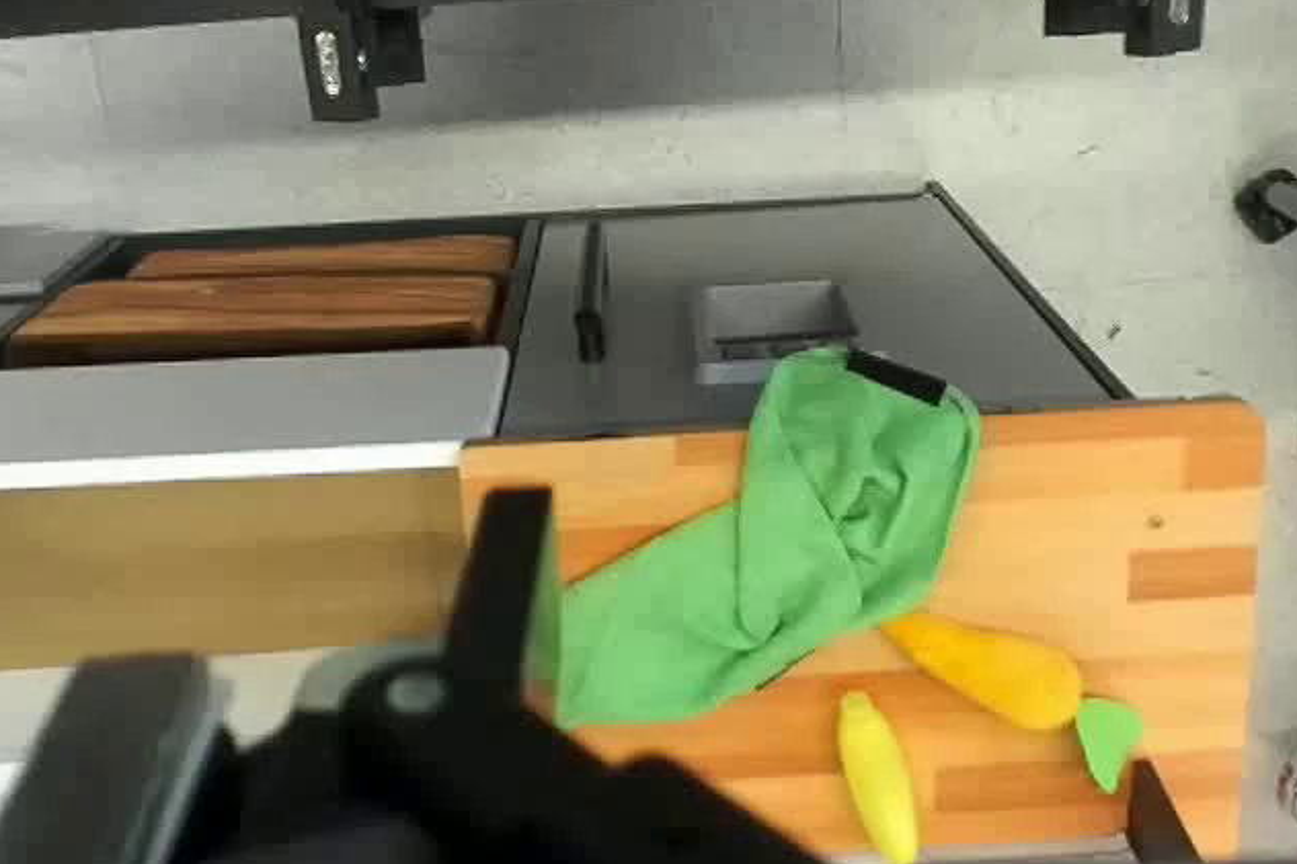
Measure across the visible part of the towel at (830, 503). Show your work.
Real span ≈ 22.4 cm
Edges: (628, 721), (941, 384)
Apparent span = sqrt((941 - 628)^2 + (721 - 384)^2) = 460 px
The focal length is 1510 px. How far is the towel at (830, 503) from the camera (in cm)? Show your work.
Depth = focal length * real span / apparent span = 1510 * 22.4 / 460 = 73.5 cm
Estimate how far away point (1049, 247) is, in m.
1.280
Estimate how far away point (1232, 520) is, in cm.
74.0
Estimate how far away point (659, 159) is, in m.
1.247
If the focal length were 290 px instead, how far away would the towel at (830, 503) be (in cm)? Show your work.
Depth = focal length * real span / apparent span = 290 * 22.4 / 460 = 14.1 cm
